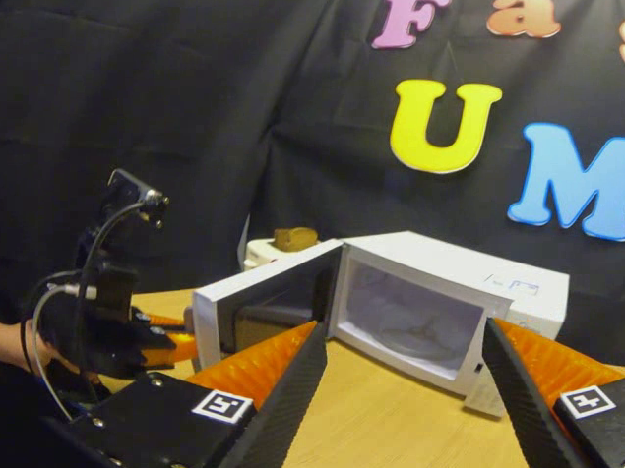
> Find out if the surface at 134,255 is farther than 300 cm from the camera
no
> Find out if the surface at 267,252 is farther than 30 cm from the camera
yes
> Find out if the surface at 296,63 is farther than 70 cm from the camera
yes
> Find out if the surface at 433,54 is farther than 200 cm from the camera
no
